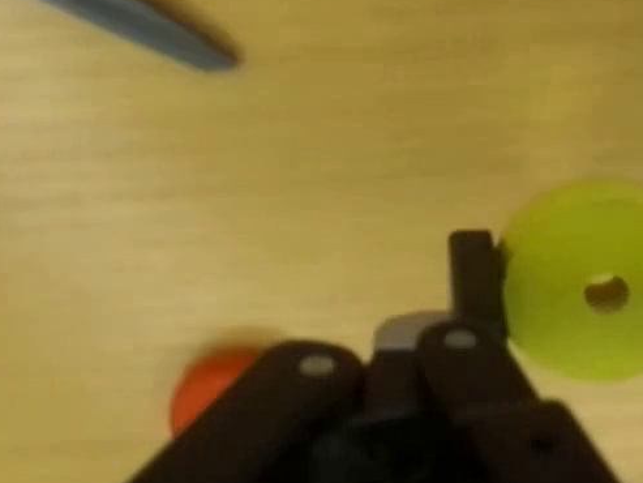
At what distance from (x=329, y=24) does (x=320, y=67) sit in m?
0.010

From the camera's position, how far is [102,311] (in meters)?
0.249

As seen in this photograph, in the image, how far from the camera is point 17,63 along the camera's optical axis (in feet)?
0.708

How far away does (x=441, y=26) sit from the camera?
197 mm

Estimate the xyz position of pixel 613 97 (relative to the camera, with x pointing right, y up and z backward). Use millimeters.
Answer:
(63, 31, -199)

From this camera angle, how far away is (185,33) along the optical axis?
0.202 m

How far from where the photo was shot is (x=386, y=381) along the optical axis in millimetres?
126

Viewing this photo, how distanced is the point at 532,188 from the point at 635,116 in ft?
0.093

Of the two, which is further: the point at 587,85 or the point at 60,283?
the point at 60,283

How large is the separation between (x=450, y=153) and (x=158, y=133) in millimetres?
66

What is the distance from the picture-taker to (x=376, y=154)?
0.215 meters

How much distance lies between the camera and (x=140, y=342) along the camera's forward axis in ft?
0.831

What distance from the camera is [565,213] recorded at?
0.161 metres

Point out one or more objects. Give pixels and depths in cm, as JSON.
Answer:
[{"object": "yellow block", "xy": [607, 336], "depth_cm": 16.7}]

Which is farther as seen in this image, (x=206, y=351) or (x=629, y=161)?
(x=206, y=351)

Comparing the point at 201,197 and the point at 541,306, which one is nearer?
the point at 541,306

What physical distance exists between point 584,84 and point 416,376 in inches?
3.91

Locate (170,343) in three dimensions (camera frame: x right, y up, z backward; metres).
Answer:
(-0.038, -0.026, -0.252)
